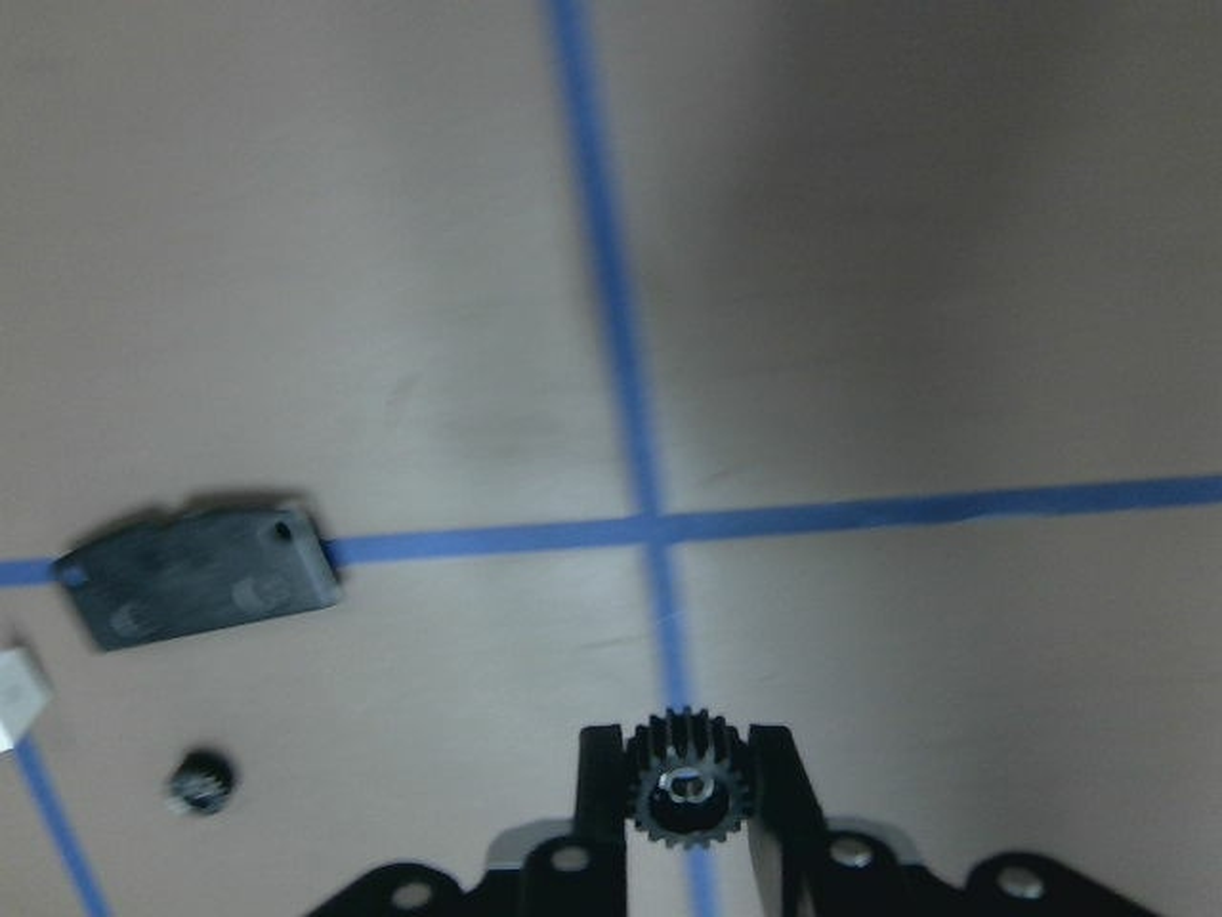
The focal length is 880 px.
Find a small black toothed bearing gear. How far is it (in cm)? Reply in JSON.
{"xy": [690, 765], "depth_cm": 14.4}
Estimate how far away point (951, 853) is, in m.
0.311
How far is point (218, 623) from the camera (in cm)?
28.9
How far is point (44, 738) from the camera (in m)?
0.312
